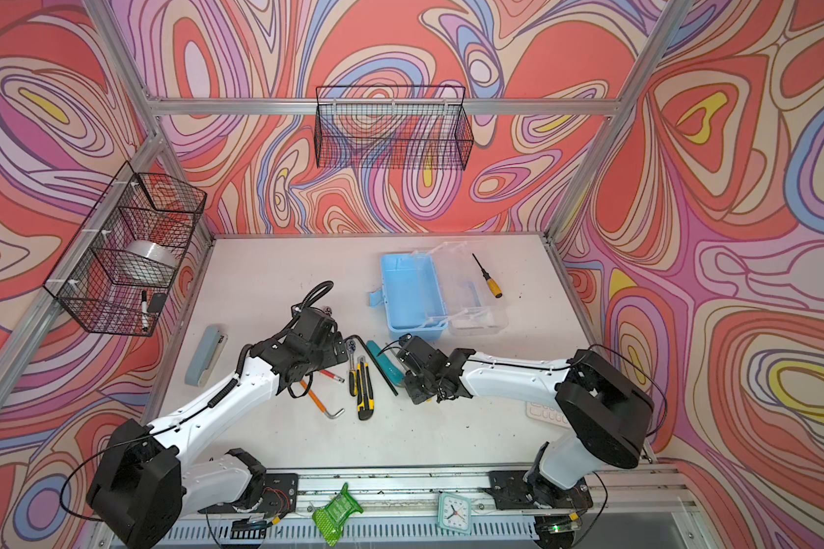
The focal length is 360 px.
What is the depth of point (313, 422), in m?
0.848
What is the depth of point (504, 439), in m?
0.832
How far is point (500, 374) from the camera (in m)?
0.569
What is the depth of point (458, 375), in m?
0.623
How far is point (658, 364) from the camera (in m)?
0.828
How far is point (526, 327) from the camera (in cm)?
101.0
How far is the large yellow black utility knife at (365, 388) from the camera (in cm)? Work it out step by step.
Edge pixels: (365, 357), (365, 420)
Physical size ~ 15.2 cm
Size in pixels = 420 - 357 = 63 px
Depth = focal length * physical size / size in pixels = 360 * 15.2 / 63 = 86.9 cm
